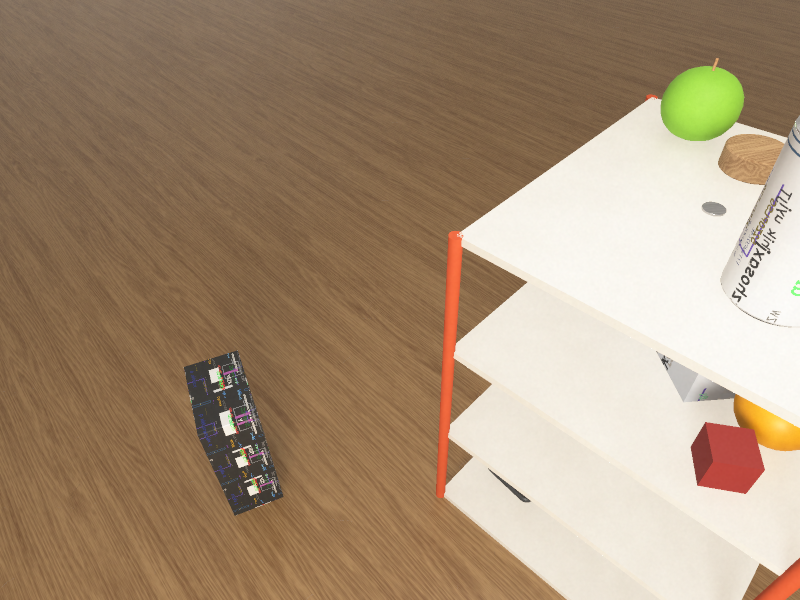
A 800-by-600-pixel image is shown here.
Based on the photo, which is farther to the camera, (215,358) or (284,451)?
(284,451)

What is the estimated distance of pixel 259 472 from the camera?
26.31 inches

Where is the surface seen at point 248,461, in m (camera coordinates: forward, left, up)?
(0.647, 0.170, -0.181)

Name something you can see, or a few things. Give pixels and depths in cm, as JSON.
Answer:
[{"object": "cylinder", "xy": [749, 157], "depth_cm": 47.9}, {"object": "block", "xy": [726, 458], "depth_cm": 41.0}]

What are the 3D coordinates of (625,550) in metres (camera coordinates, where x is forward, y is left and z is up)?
(0.529, -0.207, -0.230)

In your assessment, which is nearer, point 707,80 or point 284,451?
point 707,80

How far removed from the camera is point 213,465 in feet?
2.054

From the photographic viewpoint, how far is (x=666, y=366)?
510 mm

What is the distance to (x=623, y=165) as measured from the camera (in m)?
0.513

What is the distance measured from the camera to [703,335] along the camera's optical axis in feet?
1.194

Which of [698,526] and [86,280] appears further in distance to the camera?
[86,280]

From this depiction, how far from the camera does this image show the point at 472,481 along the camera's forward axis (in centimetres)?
72.5

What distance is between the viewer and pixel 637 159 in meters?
0.520

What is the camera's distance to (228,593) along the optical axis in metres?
0.641

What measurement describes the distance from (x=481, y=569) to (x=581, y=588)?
109 millimetres

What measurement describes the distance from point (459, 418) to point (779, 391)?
350mm

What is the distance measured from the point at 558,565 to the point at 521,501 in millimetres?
82

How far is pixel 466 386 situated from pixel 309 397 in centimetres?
22.9
